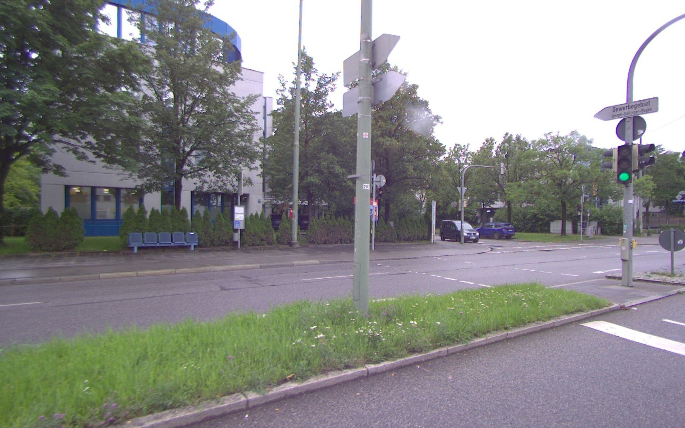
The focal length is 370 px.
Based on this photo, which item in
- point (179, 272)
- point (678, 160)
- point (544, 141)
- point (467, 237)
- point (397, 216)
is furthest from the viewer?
point (678, 160)

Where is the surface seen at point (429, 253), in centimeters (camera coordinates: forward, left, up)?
(1802, -424, -186)

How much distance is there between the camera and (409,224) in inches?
943

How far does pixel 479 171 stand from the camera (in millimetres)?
39954

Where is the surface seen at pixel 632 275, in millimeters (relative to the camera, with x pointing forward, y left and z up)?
(9519, -7470, -1519)

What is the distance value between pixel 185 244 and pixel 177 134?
4623 millimetres

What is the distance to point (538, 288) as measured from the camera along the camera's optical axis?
6790mm

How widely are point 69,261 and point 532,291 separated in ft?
45.3

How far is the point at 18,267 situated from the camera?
1090 cm

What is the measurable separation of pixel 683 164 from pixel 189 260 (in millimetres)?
61371

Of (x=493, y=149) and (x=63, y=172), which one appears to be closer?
(x=63, y=172)

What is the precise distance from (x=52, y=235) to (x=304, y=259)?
31.2 ft

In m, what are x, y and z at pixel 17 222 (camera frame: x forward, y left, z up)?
(20.12, 17.56, -0.44)

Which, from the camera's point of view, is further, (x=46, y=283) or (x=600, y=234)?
(x=600, y=234)

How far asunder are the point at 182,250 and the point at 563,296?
14297 mm

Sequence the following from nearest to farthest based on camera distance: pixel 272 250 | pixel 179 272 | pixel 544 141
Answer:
1. pixel 179 272
2. pixel 272 250
3. pixel 544 141

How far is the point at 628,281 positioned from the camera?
8.76m

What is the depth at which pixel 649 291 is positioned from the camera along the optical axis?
7440 millimetres

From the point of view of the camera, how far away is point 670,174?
48400 mm

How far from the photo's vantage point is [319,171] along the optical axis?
74.9 ft

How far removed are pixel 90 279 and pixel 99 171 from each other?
579 inches

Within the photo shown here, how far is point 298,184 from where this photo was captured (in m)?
20.5

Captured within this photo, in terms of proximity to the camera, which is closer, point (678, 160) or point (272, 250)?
point (272, 250)
